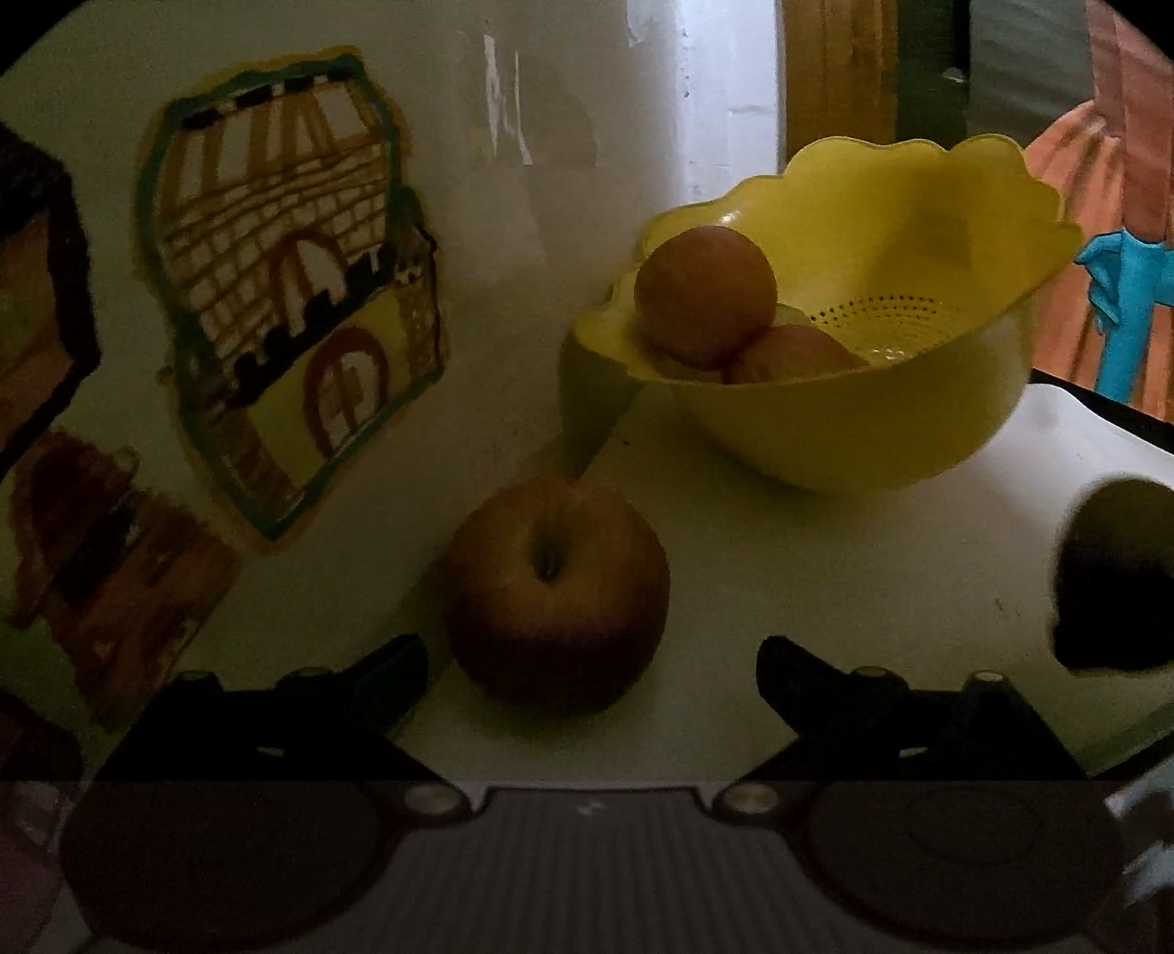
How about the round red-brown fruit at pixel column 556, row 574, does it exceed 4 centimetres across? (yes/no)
yes
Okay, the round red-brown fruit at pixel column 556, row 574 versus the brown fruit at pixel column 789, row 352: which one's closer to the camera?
Looks like the round red-brown fruit.
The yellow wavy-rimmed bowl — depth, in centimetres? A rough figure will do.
22 centimetres, roughly.
